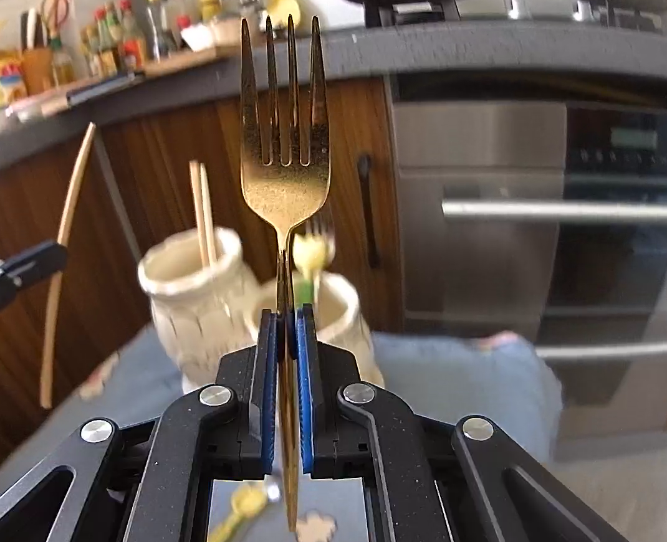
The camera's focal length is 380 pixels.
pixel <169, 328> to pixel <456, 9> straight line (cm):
60.7
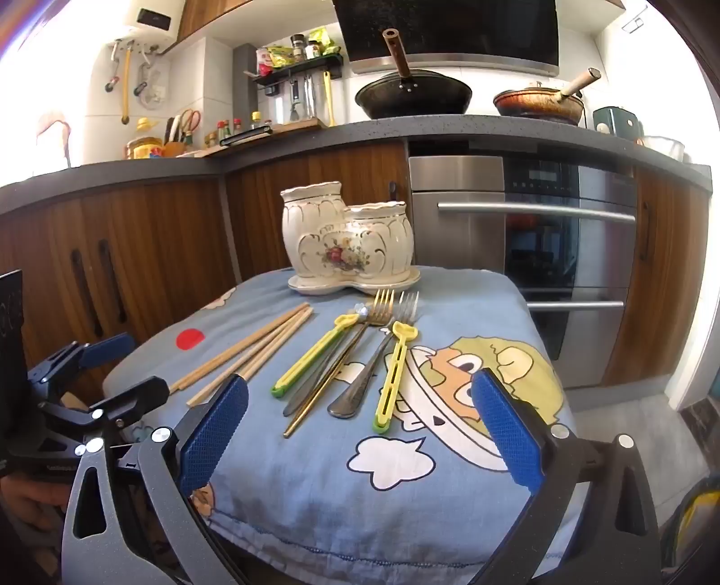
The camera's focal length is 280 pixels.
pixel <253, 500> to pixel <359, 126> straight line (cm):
59.9
